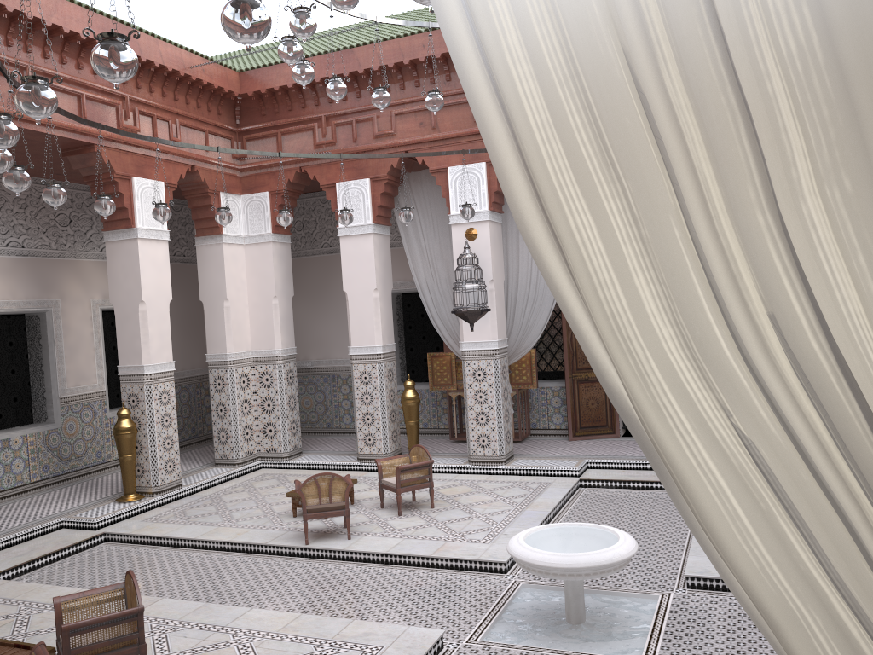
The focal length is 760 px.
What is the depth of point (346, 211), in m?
3.74
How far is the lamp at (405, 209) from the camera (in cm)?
385.8
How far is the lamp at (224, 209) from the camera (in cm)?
346.2
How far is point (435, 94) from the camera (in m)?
3.03
